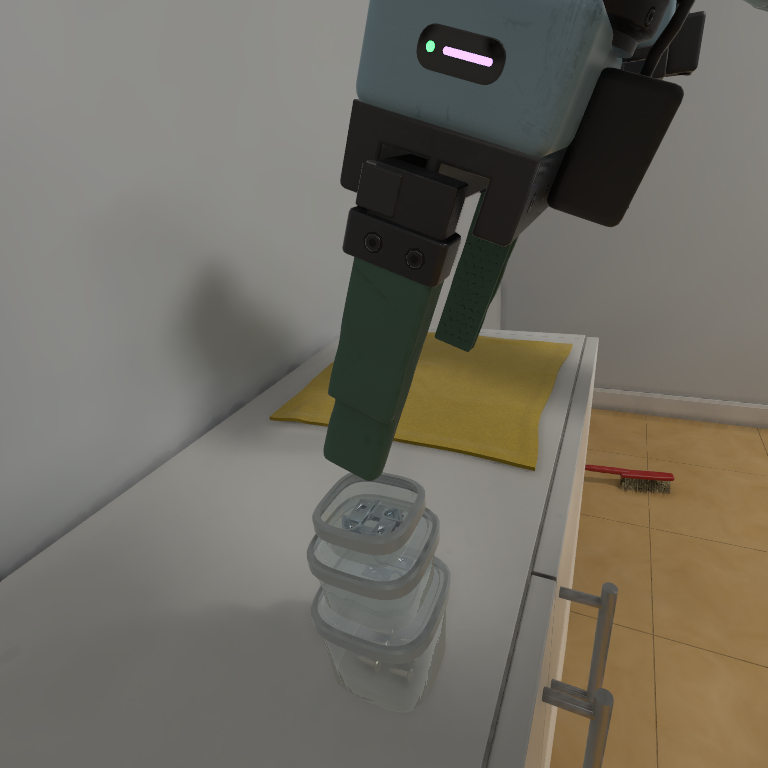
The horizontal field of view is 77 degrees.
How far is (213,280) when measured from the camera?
1.954 ft

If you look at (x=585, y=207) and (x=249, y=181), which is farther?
(x=249, y=181)

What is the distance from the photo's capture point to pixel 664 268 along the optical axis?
70.38 inches

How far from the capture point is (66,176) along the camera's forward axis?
0.43 m

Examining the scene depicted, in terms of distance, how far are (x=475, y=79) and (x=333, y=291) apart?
767 mm

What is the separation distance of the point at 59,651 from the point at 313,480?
0.23 meters

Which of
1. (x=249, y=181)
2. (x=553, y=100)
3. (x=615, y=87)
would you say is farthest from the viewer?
(x=249, y=181)

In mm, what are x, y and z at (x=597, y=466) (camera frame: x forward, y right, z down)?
(1642, 730, 282)

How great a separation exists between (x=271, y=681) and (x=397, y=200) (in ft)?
1.00

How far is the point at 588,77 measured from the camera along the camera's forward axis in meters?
0.10

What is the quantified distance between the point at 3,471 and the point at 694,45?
2.081 ft

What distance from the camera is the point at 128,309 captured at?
495mm

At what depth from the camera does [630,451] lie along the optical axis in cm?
182.0

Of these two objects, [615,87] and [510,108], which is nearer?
[510,108]

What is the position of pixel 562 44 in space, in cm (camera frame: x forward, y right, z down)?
(9.0, 3.4, -6.4)

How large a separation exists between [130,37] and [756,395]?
2.20m

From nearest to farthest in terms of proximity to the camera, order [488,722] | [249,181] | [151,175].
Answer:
[488,722] → [151,175] → [249,181]

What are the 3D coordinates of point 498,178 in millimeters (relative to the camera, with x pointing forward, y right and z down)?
(106, 25, -45)

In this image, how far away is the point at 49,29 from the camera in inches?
15.84

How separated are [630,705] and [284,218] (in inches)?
46.88

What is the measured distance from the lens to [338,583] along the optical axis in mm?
240

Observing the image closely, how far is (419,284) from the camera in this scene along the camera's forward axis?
114 millimetres

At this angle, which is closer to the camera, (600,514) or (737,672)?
(737,672)
